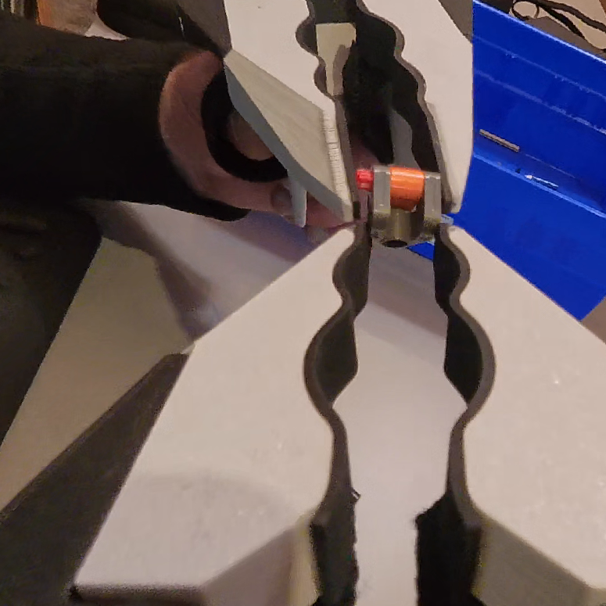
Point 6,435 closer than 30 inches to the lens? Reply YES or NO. YES.
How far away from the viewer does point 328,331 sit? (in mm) Roughly 100 millimetres.
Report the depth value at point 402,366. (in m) Roughly 0.383 metres.
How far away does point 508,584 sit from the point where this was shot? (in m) Roughly 0.068 metres.
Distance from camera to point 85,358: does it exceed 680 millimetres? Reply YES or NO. NO.
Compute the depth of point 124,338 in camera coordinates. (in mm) Roughly 368 millimetres.
